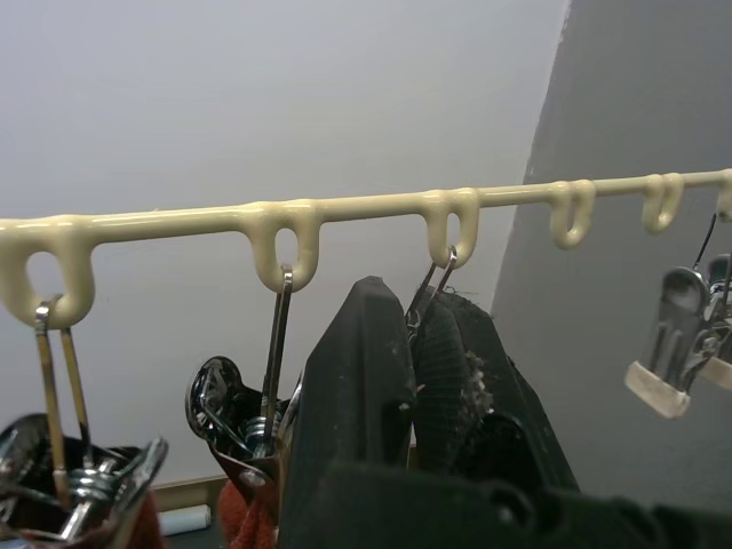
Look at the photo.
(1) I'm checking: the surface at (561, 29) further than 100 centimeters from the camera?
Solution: Nope
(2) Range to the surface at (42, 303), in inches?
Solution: 4.2 inches
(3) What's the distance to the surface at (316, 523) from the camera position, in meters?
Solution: 0.050 meters
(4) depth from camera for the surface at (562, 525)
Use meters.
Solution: 0.048 meters
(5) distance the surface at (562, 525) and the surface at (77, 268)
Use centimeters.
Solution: 10.7 centimeters
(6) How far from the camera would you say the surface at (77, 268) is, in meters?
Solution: 0.102 meters
